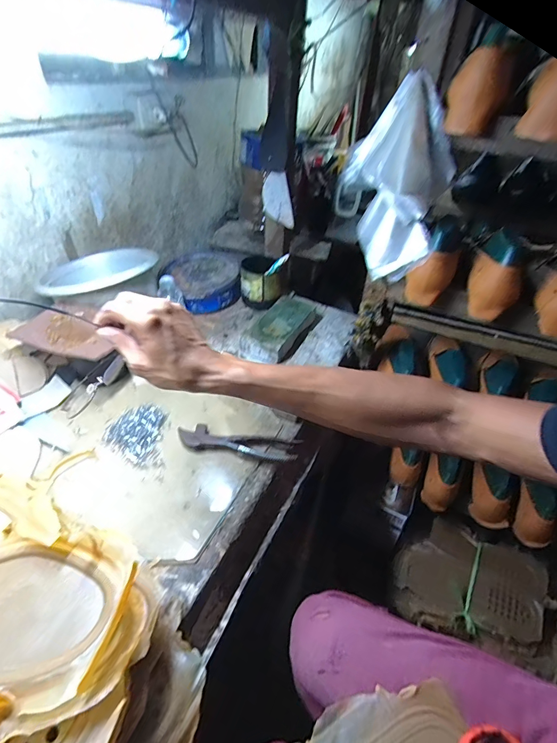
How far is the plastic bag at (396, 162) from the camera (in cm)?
59.2
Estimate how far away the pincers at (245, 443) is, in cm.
57.3
